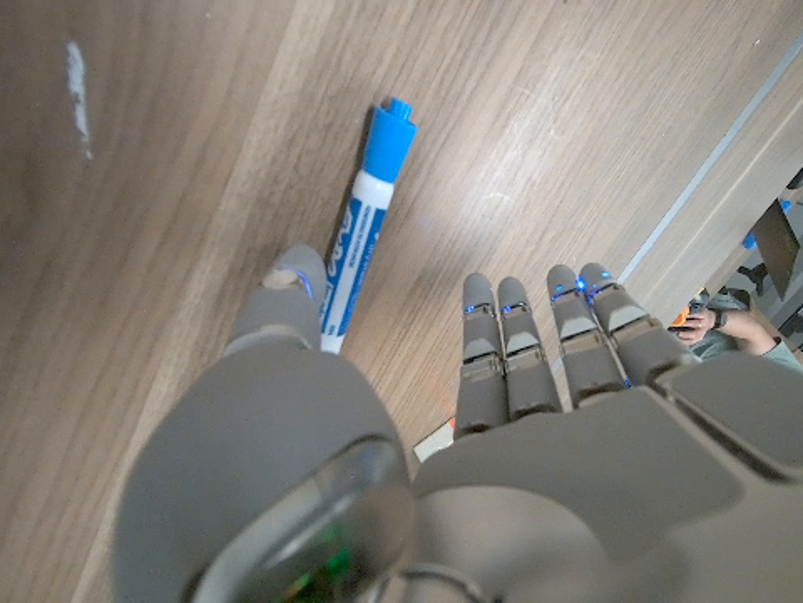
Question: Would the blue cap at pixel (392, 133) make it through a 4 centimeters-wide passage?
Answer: Yes

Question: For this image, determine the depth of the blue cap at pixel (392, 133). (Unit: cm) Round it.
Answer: About 14 centimeters

